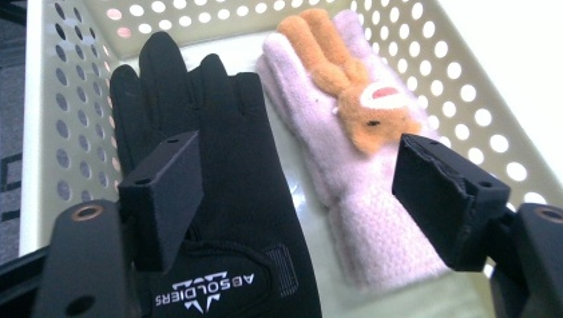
[request] depth of pixel (284, 229)
[reply] Estimated at 6.1 inches.
[request] Judge whether pixel (178, 91) lies more than 3.1 inches away from the camera.
[reply] Yes
[request] Find the distance between pixel (201, 99) and the camera.
[reply] Maybe 7.2 inches.
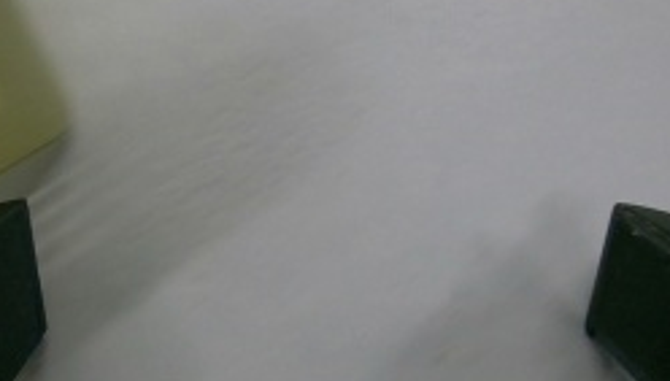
[request] depth of pixel (14, 41)
[reply] Estimated at 3.6 inches.
[request] Judge whether pixel (568, 190) lies more than 3 inches away from the camera.
[reply] Yes
[request] Find the distance between pixel (152, 317) and the camera.
[reply] Maybe 3.7 inches.
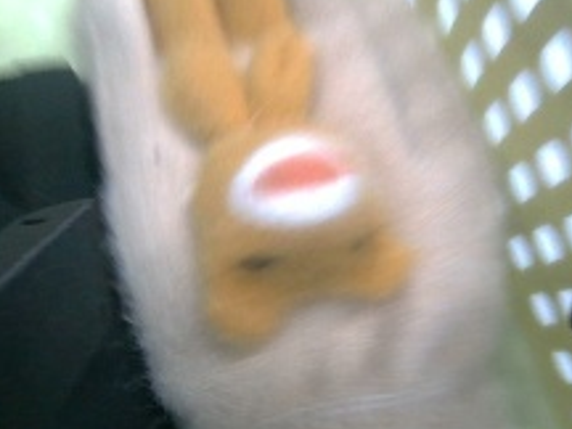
[request] depth of pixel (120, 205)
[reply] Estimated at 5.3 inches.
[request] Judge whether pixel (480, 136) lies more than 4 inches away from the camera.
[reply] Yes
[request] Find the distance between pixel (448, 27) and the camera.
[reply] Maybe 5.4 inches.
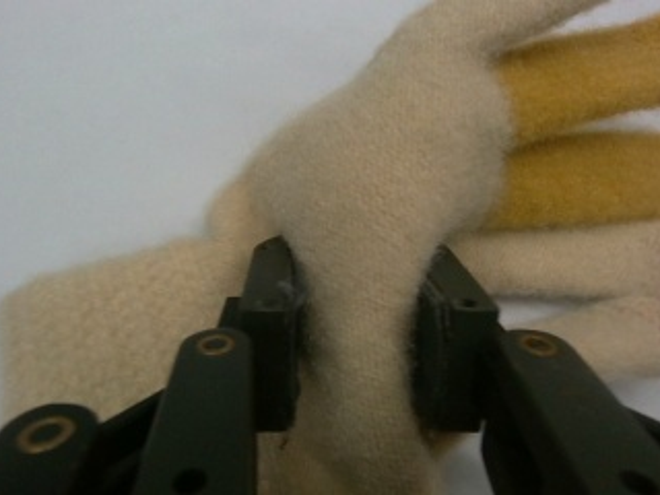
[request] depth of pixel (176, 69)
[reply] Estimated at 5.9 inches.
[request] Judge whether pixel (611, 279) lies more than 3 inches away from the camera.
[reply] Yes
[request] Find the distance between pixel (196, 157) and the camera.
[reply] Maybe 5.3 inches.
